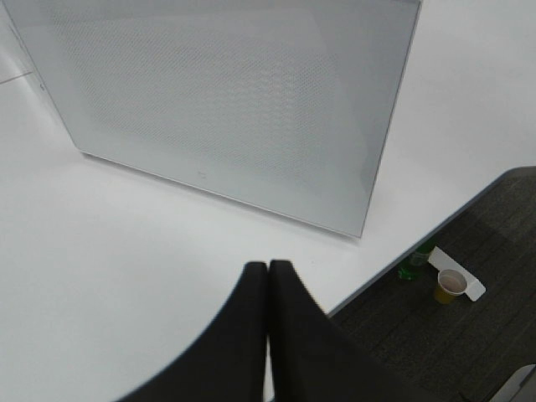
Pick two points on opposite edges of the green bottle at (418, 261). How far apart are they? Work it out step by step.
True size ~ 13.4 cm
Edges: (399, 278), (433, 249)
Size in the image = sqrt((433 - 399)**2 + (278 - 249)**2) = 45 px
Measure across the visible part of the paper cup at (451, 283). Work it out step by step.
True size ~ 9.5 cm
Edges: (447, 303), (454, 270)
Size in the image = sqrt((454 - 447)**2 + (303 - 270)**2) = 34 px
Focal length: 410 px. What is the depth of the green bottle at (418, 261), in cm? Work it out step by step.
Distance = focal length * true size / size in the image = 410 * 13.4 / 45 = 122.1 cm
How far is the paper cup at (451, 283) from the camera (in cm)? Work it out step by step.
Distance = focal length * true size / size in the image = 410 * 9.5 / 34 = 114.6 cm
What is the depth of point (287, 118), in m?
0.32
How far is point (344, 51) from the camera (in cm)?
25.8
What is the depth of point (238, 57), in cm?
29.5
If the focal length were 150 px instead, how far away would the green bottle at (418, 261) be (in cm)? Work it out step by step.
Distance = focal length * true size / size in the image = 150 * 13.4 / 45 = 44.7 cm
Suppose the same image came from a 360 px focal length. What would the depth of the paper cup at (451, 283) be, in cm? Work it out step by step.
Distance = focal length * true size / size in the image = 360 * 9.5 / 34 = 100.6 cm
